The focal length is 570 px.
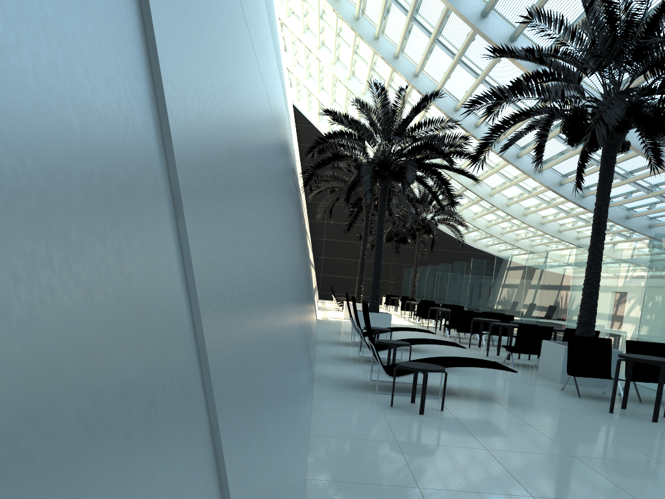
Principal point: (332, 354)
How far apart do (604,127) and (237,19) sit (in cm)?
657

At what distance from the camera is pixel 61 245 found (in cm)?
69

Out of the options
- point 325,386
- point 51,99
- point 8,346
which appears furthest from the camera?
point 325,386

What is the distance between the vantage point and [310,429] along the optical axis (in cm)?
530

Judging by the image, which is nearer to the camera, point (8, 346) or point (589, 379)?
point (8, 346)

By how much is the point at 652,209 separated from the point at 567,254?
8.36m

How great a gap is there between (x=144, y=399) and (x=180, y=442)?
0.20 m

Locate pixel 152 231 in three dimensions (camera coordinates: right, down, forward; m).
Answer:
(-0.34, -0.24, 1.08)

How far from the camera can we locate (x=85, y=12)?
34.6 inches

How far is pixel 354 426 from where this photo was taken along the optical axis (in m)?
5.56

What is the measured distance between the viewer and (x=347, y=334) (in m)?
15.2

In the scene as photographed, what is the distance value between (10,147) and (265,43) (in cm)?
764

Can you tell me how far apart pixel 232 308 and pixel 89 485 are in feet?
3.74

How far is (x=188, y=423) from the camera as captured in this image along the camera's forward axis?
1.16m

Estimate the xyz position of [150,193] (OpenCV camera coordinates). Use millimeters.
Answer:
(-355, -314, 1105)

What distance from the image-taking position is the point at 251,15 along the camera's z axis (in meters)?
4.93

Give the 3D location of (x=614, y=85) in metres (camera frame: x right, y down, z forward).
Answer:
(4.15, -3.96, 8.32)

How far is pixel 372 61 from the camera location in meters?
22.4

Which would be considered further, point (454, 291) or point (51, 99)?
point (454, 291)

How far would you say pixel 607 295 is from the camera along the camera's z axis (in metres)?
11.7

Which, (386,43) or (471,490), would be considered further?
(386,43)

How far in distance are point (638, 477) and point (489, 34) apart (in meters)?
13.7

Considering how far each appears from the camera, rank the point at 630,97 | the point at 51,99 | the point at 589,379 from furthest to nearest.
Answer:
the point at 589,379
the point at 630,97
the point at 51,99
